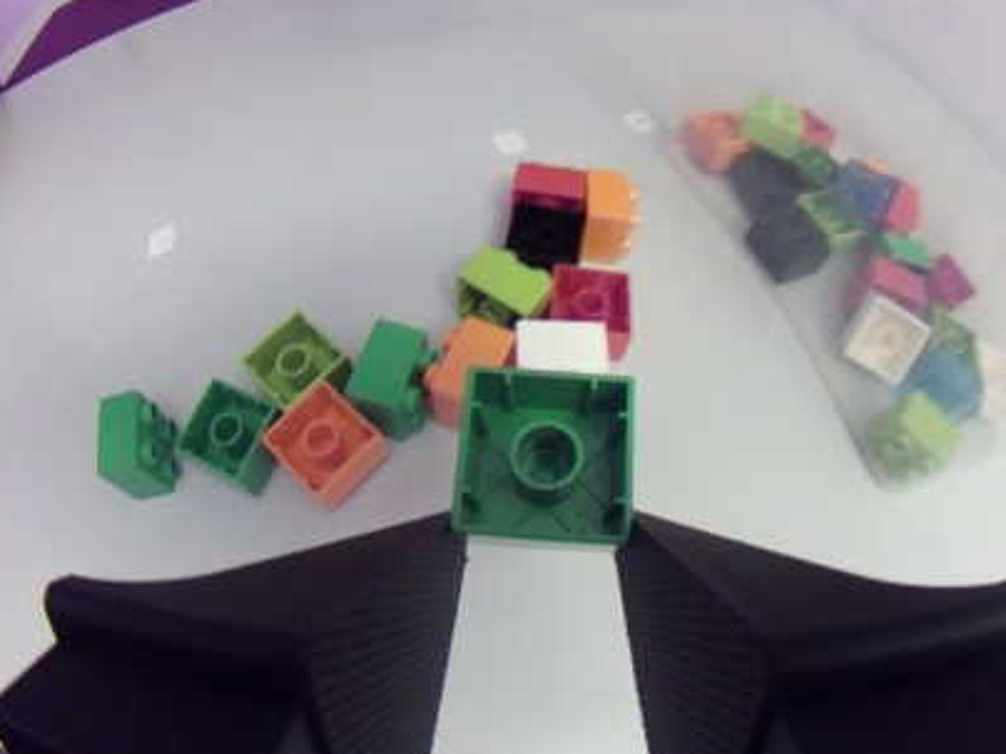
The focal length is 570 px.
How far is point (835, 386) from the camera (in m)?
0.233
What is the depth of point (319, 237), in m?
0.251
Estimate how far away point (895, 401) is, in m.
0.195
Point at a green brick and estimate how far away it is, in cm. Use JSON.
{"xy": [546, 424], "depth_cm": 9.8}
